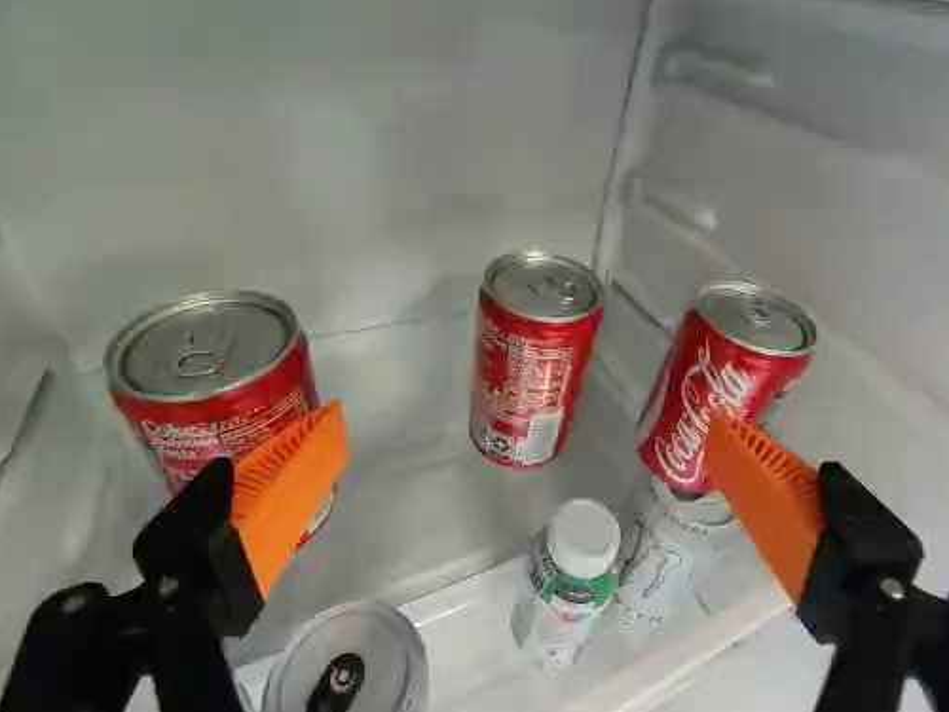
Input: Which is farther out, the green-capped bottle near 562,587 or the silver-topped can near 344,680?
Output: That's the green-capped bottle.
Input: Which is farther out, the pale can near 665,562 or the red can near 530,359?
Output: That's the pale can.
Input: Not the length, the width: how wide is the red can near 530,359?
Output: About 0.048 m across.
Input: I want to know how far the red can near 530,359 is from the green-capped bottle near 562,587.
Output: That's roughly 0.151 m.
